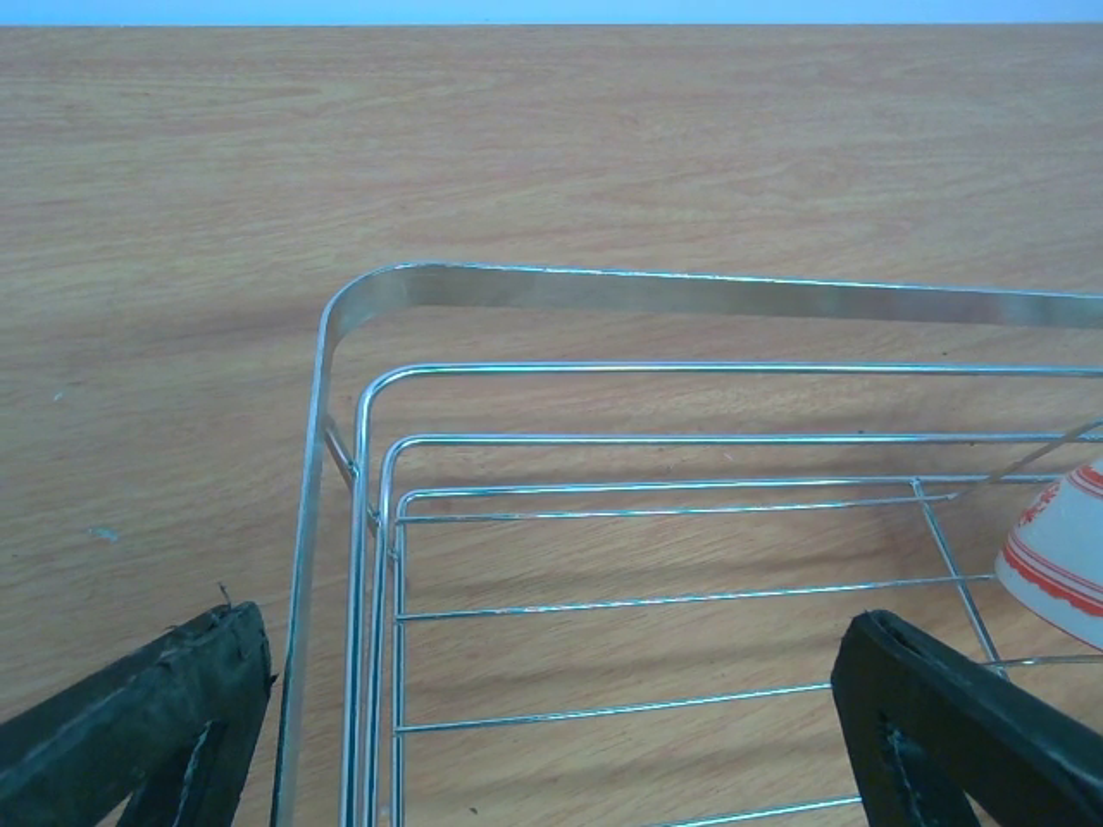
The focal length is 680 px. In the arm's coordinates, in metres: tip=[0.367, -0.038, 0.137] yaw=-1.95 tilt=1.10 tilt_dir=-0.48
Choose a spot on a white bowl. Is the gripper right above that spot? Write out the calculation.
White bowl: at (1052, 559)
Spot straight below the gripper: (468, 779)
Error right in the picture ~ 0.165 m
Error up in the picture ~ 0.056 m
Picture right, in the arm's axes = (cos(yaw), sin(yaw)) = (cos(-1.95), sin(-1.95)) = (-0.370, -0.929)
Picture up, in the arm's axes = (-sin(yaw), cos(yaw)) = (0.929, -0.370)
Move = error right * picture right + error up * picture up = 0.165 * (-0.370, -0.929) + 0.056 * (0.929, -0.370) = (-0.009, -0.174) m
Goal = tip + move = (0.367, -0.038) + (-0.009, -0.174) = (0.358, -0.212) m
Length of the move = sqrt((-0.009)**2 + (-0.174)**2) = 0.174 m
Lined up (within 0.02 m)? 0.174 >= 0.02, so no
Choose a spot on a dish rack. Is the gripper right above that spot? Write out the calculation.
Dish rack: at (538, 285)
Spot straight below the gripper: (468, 779)
Error right in the picture ~ -0.001 m
Error up in the picture ~ 0.091 m
Picture right, in the arm's axes = (cos(yaw), sin(yaw)) = (cos(-1.95), sin(-1.95)) = (-0.370, -0.929)
Picture up, in the arm's axes = (-sin(yaw), cos(yaw)) = (0.929, -0.370)
Move = error right * picture right + error up * picture up = -0.001 * (-0.370, -0.929) + 0.091 * (0.929, -0.370) = (0.085, -0.033) m
Goal = tip + move = (0.367, -0.038) + (0.085, -0.033) = (0.452, -0.071) m
Length of the move = sqrt(0.085**2 + (-0.033)**2) = 0.091 m
Lined up (within 0.02 m)? 0.091 >= 0.02, so no
